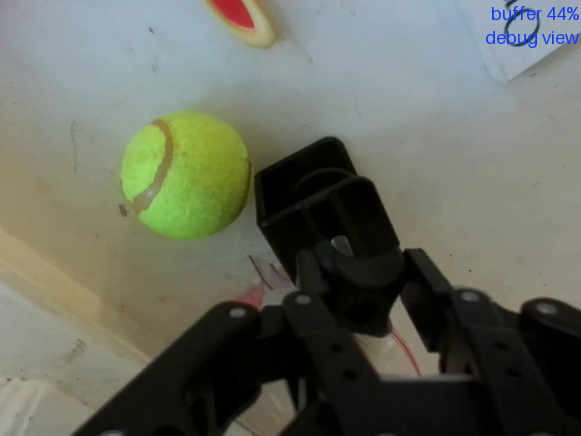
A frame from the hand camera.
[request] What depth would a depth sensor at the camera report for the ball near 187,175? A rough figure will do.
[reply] Estimated at 189 mm.
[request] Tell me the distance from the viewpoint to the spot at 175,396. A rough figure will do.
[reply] Approximately 88 mm.
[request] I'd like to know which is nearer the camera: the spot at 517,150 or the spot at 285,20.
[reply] The closer one is the spot at 285,20.
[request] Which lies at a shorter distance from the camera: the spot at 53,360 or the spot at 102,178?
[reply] I'd say the spot at 53,360.
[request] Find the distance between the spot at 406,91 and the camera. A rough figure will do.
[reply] Close to 243 mm.
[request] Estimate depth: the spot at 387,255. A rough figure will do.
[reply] Looks like 168 mm.
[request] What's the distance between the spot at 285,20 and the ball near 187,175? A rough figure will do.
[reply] Best guess: 95 mm.
